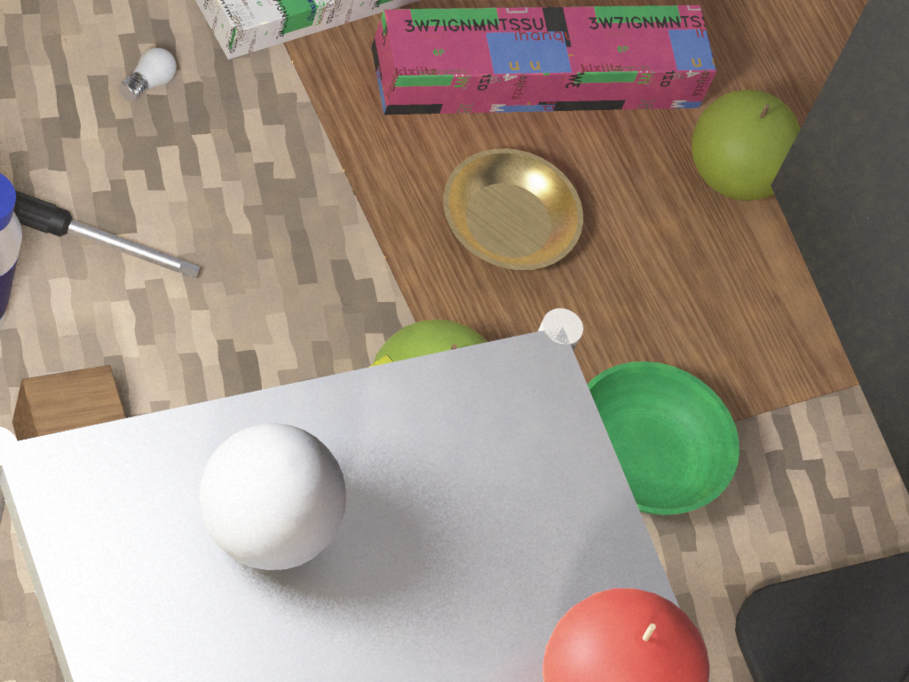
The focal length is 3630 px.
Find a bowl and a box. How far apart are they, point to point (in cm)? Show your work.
Bowl: pixel (513, 209), depth: about 195.3 cm
Box: pixel (541, 59), depth: about 196.6 cm
Difference in the image plane: about 8.3 cm
Depth difference = 196.6 - 195.3 = 1.3 cm
Distance = sqrt(difference in the image plane^2 + depth difference^2) = sqrt(8.3^2 + 1.3^2) = 8.4 cm
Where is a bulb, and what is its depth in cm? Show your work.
Pixel: (149, 73)
Opposite edges: (118, 87), (173, 58)
Apparent size = sqrt((173 - 118)^2 + (87 - 58)^2) = 62 px
Real size: about 3.4 cm
Distance from the camera = focal length * real size / apparent size = 3630 * 3.4 / 62 = 199.1 cm
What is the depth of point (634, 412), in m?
1.90
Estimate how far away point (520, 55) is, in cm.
196.4
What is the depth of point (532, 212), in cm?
195.5
